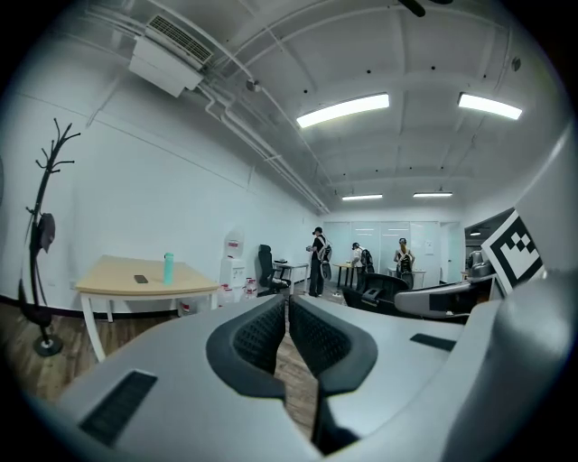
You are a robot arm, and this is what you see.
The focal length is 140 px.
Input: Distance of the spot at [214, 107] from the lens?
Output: Approximately 5.3 feet.
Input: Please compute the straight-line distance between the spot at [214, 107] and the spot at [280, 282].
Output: It comes to 11.4 feet.
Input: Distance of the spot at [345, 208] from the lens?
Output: It's about 20.4 feet away.
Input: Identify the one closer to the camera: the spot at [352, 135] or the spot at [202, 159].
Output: Looks like the spot at [202, 159].
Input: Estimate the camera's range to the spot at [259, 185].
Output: It's about 10.7 feet away.
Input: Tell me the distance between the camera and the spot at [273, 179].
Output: I'd say 12.3 feet.
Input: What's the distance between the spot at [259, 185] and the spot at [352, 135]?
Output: Approximately 9.4 feet.
